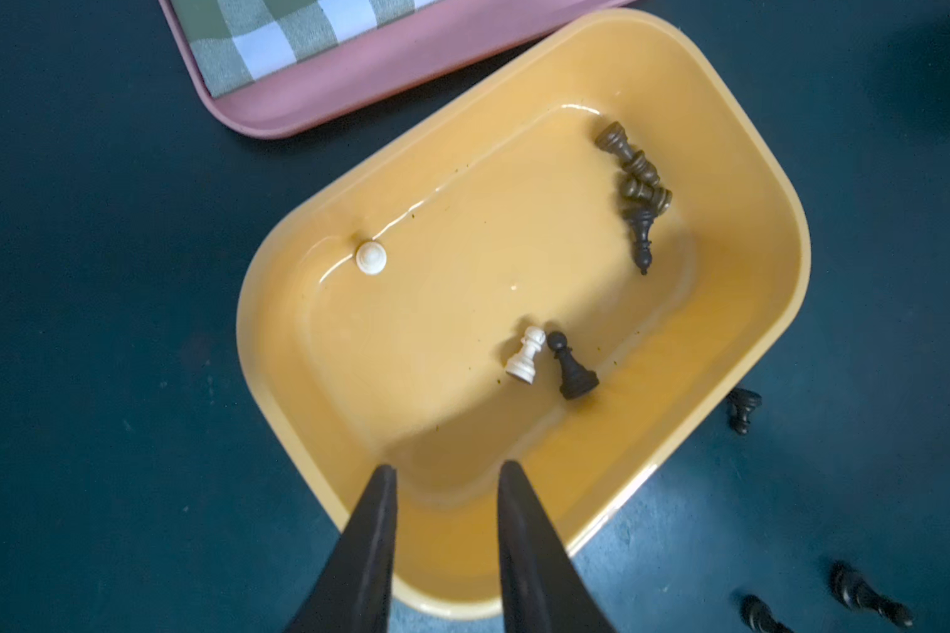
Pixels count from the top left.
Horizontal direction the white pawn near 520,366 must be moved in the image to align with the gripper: left.
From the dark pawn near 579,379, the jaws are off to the left as seen in the photo.
